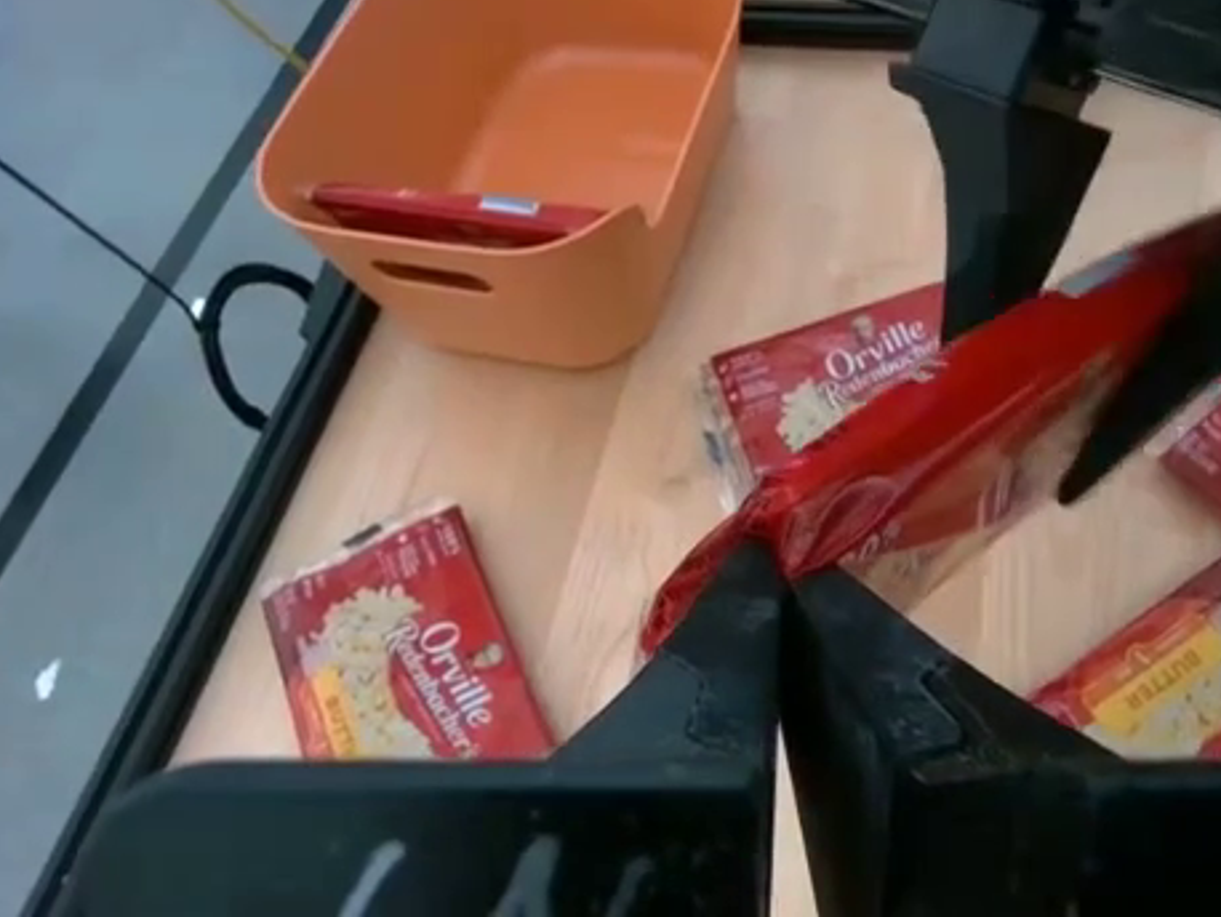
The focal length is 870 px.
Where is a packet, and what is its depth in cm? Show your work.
Pixel: (403, 673)
Edge pixels: (291, 708), (501, 624)
Size in pixels = sqrt((501 - 291)**2 + (708 - 624)**2) = 226 px
True size ~ 10.0 cm
Distance = focal length * true size / size in pixels = 870 * 10.0 / 226 = 38.5 cm
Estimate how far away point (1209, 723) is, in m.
0.328
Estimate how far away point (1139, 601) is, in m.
0.367
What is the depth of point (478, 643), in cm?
38.3
